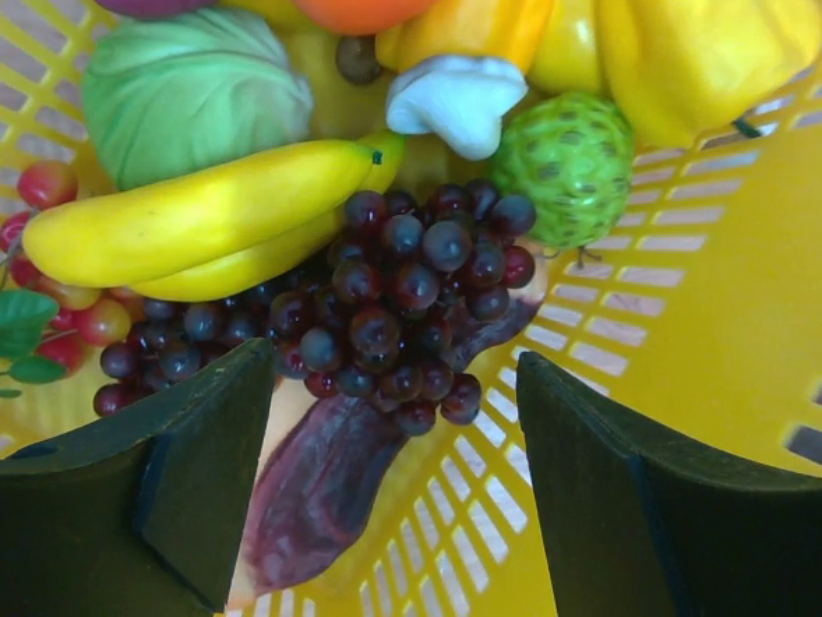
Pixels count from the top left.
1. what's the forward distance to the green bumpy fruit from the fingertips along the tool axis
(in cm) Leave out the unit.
12.6
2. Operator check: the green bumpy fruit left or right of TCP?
right
